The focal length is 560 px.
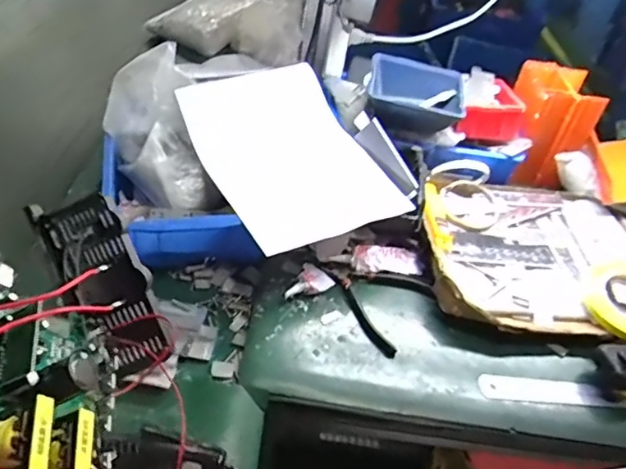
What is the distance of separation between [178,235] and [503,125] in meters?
0.490

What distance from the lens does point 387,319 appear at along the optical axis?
0.667 metres

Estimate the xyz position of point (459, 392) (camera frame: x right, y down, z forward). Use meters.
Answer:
(0.154, 0.166, 0.605)

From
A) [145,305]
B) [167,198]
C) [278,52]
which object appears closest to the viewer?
[145,305]

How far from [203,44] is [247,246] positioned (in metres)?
0.597

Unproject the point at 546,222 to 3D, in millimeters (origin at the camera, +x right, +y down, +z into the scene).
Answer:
(329, -18, 804)

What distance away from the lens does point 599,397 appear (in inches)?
24.43

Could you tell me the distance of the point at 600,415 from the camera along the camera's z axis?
601 mm

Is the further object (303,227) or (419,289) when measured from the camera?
(303,227)

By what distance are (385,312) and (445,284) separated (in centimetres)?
7.8

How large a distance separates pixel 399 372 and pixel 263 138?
15.69 inches

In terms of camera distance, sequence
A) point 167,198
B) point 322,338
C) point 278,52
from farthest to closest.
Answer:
point 278,52 > point 167,198 > point 322,338

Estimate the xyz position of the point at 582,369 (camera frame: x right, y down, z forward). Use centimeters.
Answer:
(30.3, 15.1, 65.2)

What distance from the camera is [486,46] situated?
2.404 m

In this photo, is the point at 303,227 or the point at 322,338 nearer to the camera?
the point at 322,338

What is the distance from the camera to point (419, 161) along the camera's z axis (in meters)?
0.765

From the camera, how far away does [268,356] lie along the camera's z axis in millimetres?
613

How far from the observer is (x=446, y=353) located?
643mm

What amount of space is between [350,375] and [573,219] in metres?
0.425

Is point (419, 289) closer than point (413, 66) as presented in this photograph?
Yes

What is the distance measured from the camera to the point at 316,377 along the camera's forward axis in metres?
0.604

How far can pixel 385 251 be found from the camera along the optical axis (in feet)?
2.368

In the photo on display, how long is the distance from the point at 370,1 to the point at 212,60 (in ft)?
1.359
